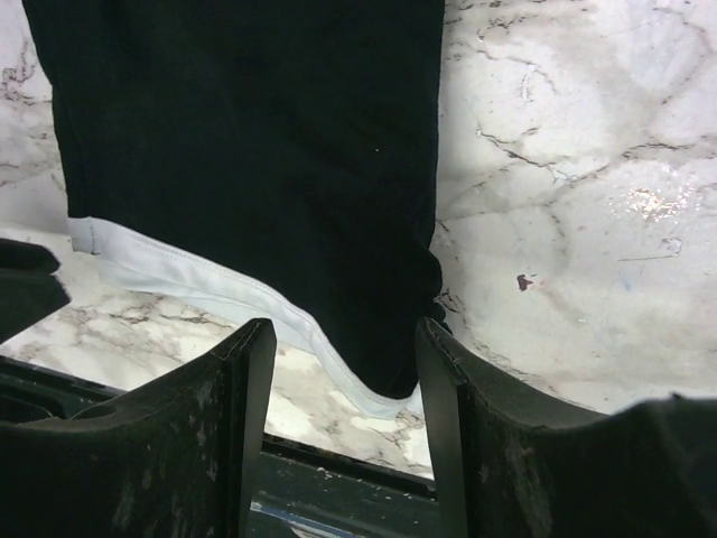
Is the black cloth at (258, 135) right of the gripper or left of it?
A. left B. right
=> A. left
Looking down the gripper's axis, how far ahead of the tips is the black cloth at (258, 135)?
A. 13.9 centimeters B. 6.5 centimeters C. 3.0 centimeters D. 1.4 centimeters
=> B. 6.5 centimeters
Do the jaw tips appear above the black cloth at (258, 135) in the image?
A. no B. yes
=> A. no
